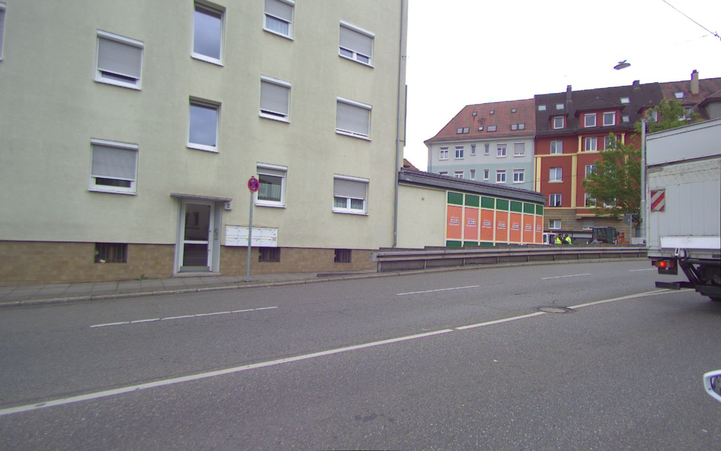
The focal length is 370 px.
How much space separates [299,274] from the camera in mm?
11754

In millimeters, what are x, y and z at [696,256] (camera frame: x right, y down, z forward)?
(6322, 518, 7021)

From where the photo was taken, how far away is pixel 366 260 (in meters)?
15.0

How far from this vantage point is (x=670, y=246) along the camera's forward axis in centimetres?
714

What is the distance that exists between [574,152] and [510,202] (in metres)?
33.0

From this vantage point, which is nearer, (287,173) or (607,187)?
(287,173)

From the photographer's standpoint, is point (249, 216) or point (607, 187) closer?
point (249, 216)

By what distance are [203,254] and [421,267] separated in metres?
7.97

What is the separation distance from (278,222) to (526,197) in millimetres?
14577

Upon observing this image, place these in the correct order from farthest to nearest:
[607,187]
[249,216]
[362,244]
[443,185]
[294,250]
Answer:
[607,187], [443,185], [362,244], [294,250], [249,216]

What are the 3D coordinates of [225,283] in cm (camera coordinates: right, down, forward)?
(-371, 142, 994)

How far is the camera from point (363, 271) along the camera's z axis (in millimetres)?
12345

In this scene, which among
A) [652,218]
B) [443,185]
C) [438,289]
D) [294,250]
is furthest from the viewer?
[443,185]

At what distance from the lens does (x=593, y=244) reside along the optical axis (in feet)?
67.6

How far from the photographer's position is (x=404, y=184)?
16.1 m

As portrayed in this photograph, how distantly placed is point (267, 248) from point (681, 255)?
12.0 metres

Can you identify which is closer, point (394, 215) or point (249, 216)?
point (249, 216)

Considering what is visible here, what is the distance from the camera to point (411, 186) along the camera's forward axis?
16.3 meters

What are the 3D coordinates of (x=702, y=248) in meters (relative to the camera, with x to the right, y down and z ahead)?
(6.21, 0.36, 6.78)

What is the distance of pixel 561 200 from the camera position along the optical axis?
47071mm

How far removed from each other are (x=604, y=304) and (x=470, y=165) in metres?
46.1

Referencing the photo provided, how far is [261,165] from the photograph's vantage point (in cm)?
1270

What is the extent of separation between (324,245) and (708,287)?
1060 cm
